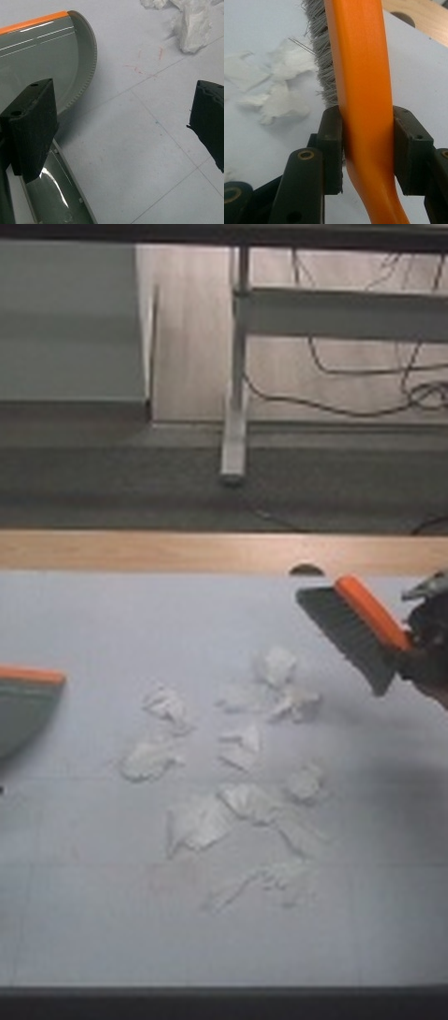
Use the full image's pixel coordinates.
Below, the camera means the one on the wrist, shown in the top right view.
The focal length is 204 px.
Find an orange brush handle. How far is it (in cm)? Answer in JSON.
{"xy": [365, 87], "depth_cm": 8.5}
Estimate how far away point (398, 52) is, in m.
0.258
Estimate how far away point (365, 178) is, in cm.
9.0
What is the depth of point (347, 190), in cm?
18.8
